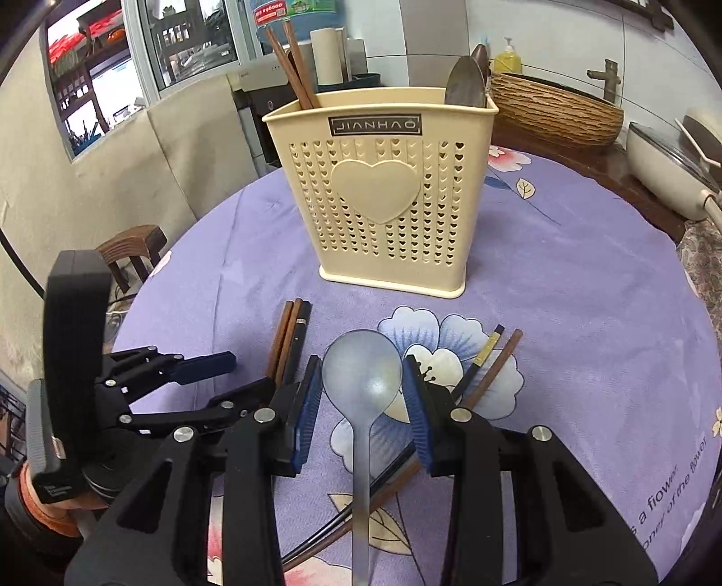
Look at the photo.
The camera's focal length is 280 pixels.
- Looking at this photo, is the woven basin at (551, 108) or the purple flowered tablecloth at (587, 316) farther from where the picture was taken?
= woven basin
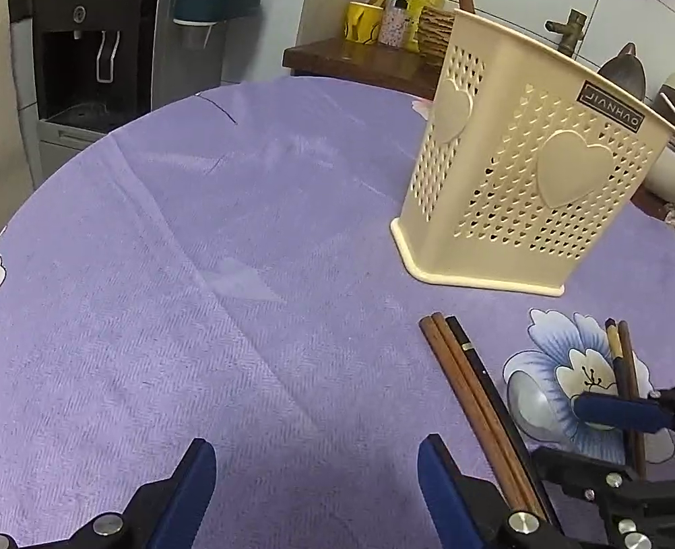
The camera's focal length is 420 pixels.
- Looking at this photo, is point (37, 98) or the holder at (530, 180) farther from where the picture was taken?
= point (37, 98)
